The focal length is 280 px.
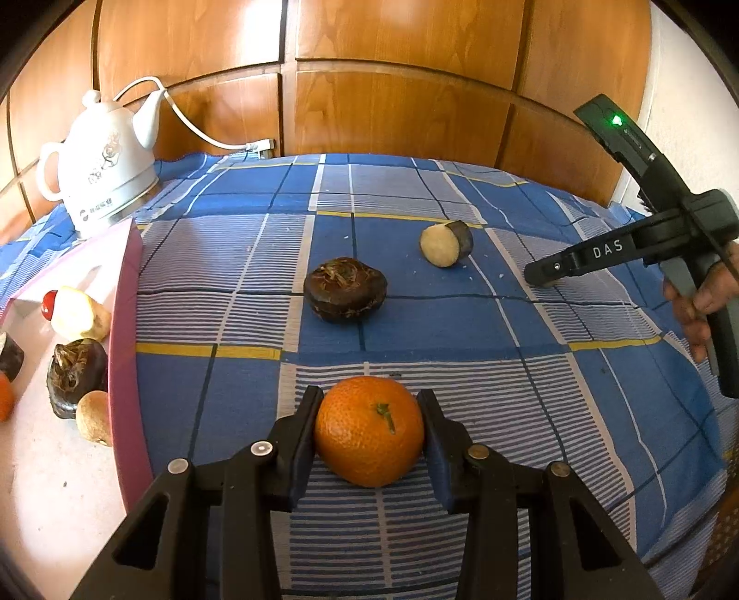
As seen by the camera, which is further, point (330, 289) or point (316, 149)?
point (316, 149)

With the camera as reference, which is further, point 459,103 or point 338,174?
point 459,103

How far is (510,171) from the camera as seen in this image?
0.450m

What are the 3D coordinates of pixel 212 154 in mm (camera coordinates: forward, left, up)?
(374, 266, 288)

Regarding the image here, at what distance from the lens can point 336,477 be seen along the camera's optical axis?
100mm

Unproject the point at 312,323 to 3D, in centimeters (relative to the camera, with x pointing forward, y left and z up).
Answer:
(15.5, 3.0, -0.1)

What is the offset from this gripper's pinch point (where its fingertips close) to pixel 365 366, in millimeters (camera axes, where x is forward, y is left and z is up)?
(9, 1, 13)

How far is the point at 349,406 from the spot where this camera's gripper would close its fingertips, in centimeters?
3.8

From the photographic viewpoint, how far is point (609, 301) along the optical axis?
0.207m

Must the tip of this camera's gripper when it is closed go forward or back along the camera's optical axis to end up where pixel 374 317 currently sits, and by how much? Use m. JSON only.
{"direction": "forward", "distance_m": 0.033}

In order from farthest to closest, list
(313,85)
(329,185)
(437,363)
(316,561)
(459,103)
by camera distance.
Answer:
(459,103), (313,85), (329,185), (437,363), (316,561)

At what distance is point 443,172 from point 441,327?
11.87 inches

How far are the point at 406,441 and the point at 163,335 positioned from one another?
0.473 feet

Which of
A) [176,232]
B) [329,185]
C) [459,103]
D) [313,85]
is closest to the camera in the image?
[176,232]

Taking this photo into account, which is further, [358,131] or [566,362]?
[358,131]

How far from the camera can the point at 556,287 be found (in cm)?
20.8

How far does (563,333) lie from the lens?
0.169 meters

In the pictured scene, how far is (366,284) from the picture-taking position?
14.9cm

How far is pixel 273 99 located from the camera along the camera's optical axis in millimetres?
325

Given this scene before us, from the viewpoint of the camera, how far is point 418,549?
0.265 ft

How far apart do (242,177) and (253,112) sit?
6.10 inches

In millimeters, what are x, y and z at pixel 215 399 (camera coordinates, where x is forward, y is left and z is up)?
(116, 71, -36)

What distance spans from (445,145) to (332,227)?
0.337 m

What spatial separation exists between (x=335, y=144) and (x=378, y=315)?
379 millimetres

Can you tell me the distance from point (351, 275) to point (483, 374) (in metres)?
0.089

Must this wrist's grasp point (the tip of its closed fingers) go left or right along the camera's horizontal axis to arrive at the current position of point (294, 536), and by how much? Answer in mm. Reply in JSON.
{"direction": "left", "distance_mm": 27}

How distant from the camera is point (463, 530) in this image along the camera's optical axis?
0.086 m
